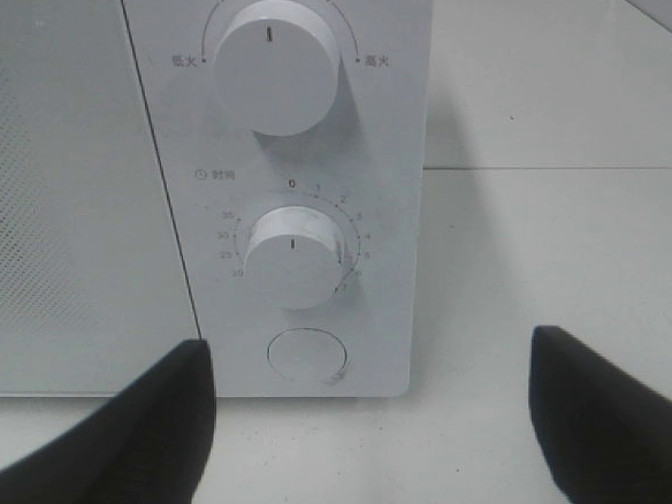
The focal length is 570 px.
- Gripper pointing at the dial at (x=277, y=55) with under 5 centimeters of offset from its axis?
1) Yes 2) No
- 2
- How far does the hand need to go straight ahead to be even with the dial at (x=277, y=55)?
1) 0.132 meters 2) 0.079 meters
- 2
